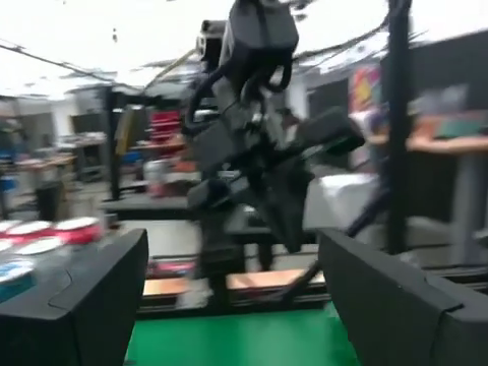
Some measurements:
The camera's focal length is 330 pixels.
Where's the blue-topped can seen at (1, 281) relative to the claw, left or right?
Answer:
I'm going with left.
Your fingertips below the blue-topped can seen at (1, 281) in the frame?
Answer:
No.
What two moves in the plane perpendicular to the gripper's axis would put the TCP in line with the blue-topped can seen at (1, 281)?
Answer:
Move the gripper 18.2 cm left and 11.5 cm down.
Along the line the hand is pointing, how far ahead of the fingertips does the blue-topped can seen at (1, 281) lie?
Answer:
13.5 cm forward.
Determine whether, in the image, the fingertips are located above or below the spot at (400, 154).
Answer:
The fingertips appear below the spot at (400, 154) in the image.
